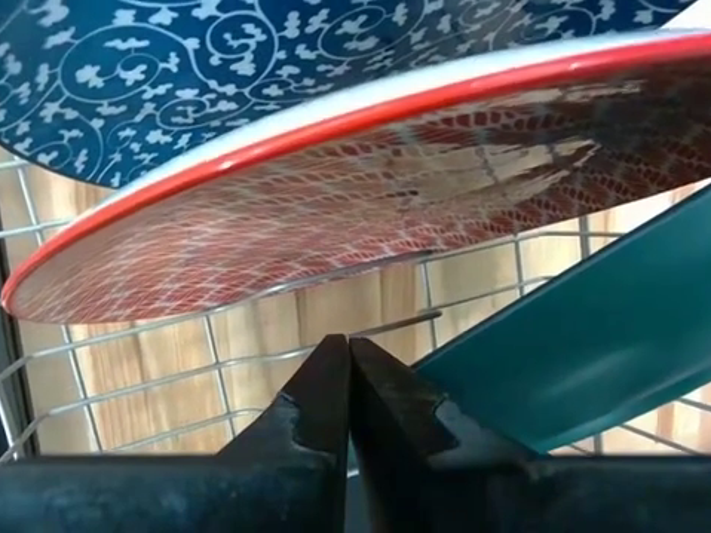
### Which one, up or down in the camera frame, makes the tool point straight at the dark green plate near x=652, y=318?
up

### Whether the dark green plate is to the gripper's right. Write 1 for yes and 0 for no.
1

